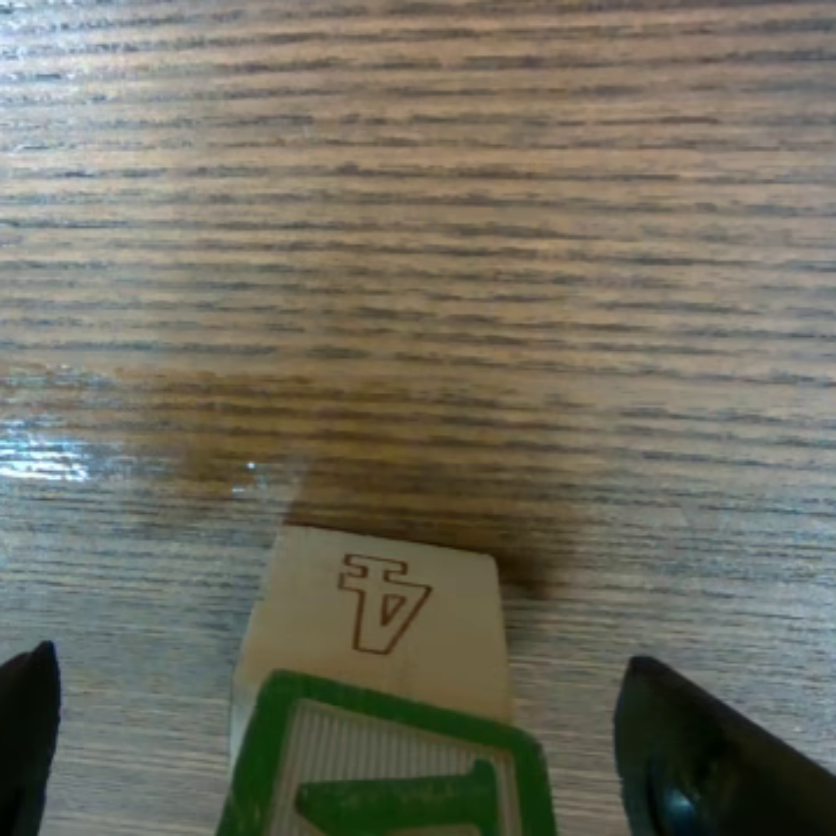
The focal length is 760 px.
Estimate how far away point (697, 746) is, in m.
0.074
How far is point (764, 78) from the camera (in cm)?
7.7
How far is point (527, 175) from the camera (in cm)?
8.4
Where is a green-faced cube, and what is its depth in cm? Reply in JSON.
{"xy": [369, 764], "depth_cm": 7.7}
